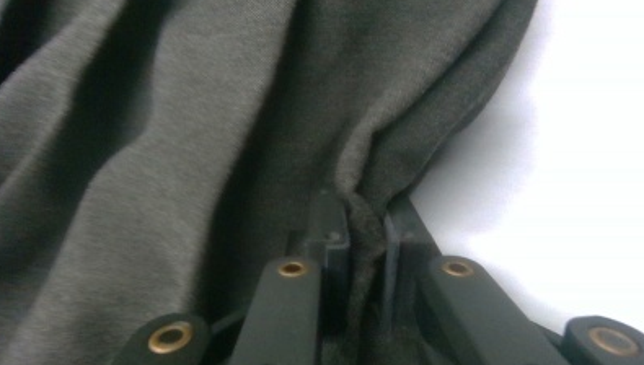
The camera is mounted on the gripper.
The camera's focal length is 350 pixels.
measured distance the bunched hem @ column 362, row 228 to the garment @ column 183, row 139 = 0.08 m
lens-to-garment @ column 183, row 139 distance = 0.13 m
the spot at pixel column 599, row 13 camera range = 0.11 m
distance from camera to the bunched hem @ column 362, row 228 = 0.10 m
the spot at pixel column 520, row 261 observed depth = 0.11 m
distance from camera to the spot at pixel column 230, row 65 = 0.13 m
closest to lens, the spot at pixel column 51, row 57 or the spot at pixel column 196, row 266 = the spot at pixel column 196, row 266
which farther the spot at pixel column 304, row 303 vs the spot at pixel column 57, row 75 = the spot at pixel column 57, row 75
